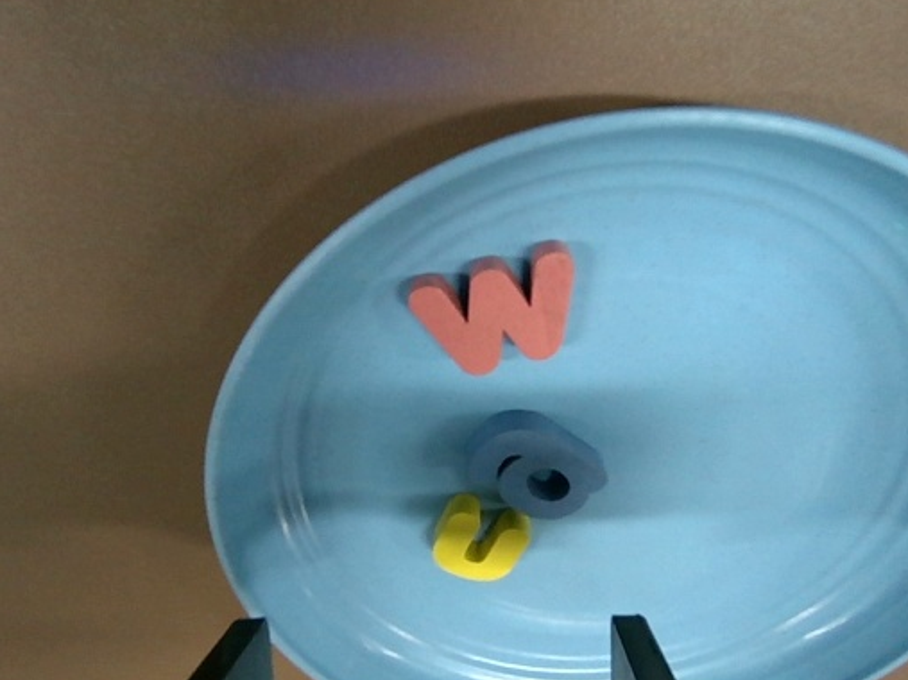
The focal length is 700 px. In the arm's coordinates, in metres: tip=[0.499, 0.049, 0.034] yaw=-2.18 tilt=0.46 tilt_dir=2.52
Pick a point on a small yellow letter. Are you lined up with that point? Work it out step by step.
Small yellow letter: at (482, 546)
Where the gripper would land: (446, 550)
Error right in the picture ≈ 0.009 m
Error up in the picture ≈ -0.003 m
Picture right, in the arm's axes = (cos(yaw), sin(yaw)) = (cos(-2.18), sin(-2.18)) = (-0.572, -0.820)
Picture up, in the arm's axes = (-sin(yaw), cos(yaw)) = (0.820, -0.572)
Move = error right × picture right + error up × picture up = 0.009 × (-0.572, -0.820) + (-0.003) × (0.820, -0.572) = (-0.008, -0.006) m
New position = tip + move = (0.499, 0.049) + (-0.008, -0.006) = (0.491, 0.043) m
Length of the move = √((-0.008)² + (-0.006)²) = 0.010 m
Lined up (within 0.02 m)? 0.010 < 0.02, so yes
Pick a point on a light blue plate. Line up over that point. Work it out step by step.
Light blue plate: at (842, 544)
Where the gripper would land: (446, 550)
Error right in the picture ≈ 0.111 m
Error up in the picture ≈ -0.005 m
Picture right, in the arm's axes = (cos(yaw), sin(yaw)) = (cos(-2.18), sin(-2.18)) = (-0.572, -0.820)
Picture up, in the arm's axes = (-sin(yaw), cos(yaw)) = (0.820, -0.572)
Move = error right × picture right + error up × picture up = 0.111 × (-0.572, -0.820) + (-0.005) × (0.820, -0.572) = (-0.068, -0.088) m
New position = tip + move = (0.499, 0.049) + (-0.068, -0.088) = (0.431, -0.039) m
Length of the move = √((-0.068)² + (-0.088)²) = 0.111 m
Already lined up (within 0.02 m)? 0.111 ≥ 0.02, so no
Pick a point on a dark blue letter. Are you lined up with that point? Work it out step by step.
Dark blue letter: at (532, 467)
Where the gripper would land: (446, 550)
Error right in the picture ≈ 0.022 m
Error up in the picture ≈ 0.028 m
Picture right, in the arm's axes = (cos(yaw), sin(yaw)) = (cos(-2.18), sin(-2.18)) = (-0.572, -0.820)
Picture up, in the arm's axes = (-sin(yaw), cos(yaw)) = (0.820, -0.572)
Move = error right × picture right + error up × picture up = 0.022 × (-0.572, -0.820) + 0.028 × (0.820, -0.572) = (0.010, -0.034) m
New position = tip + move = (0.499, 0.049) + (0.010, -0.034) = (0.509, 0.015) m
Length of the move = √(0.010² + (-0.034)²) = 0.035 m
Lined up (within 0.02 m)? 0.035 ≥ 0.02, so no
